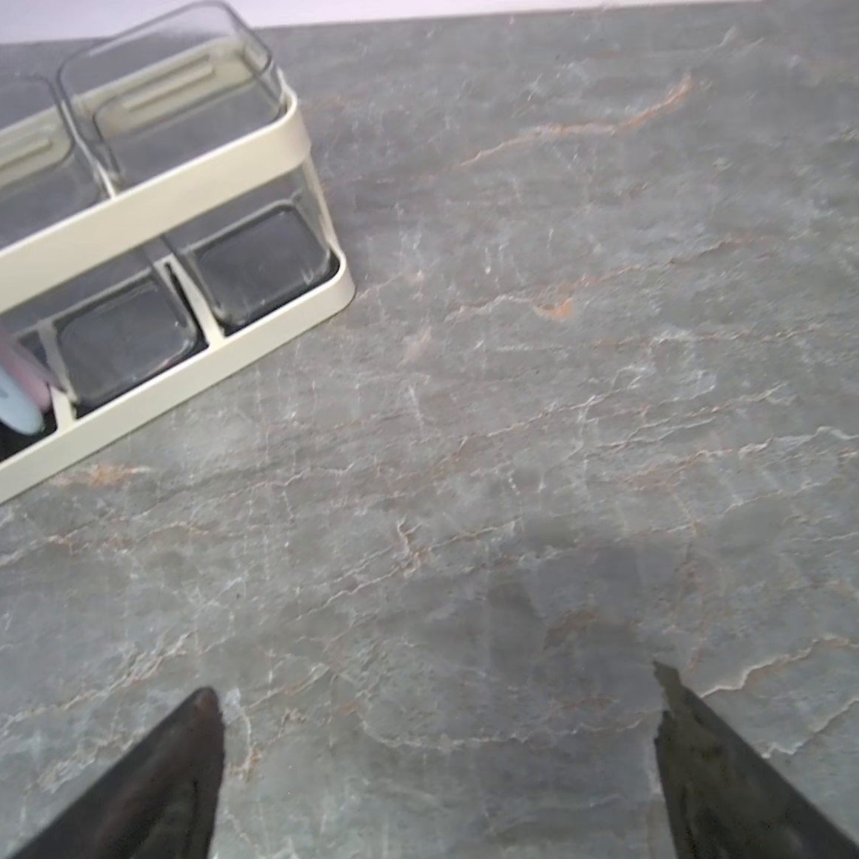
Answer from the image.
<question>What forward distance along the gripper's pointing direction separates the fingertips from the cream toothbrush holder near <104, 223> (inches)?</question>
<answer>Approximately 5.4 in.</answer>
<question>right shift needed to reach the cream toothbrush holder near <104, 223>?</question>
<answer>no</answer>
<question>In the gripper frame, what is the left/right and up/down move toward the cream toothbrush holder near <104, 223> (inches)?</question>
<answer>Left by 5.0 in, up by 2.8 in.</answer>
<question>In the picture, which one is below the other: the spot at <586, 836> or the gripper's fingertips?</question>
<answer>The spot at <586, 836>.</answer>
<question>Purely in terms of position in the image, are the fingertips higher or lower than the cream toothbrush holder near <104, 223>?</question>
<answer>Lower.</answer>
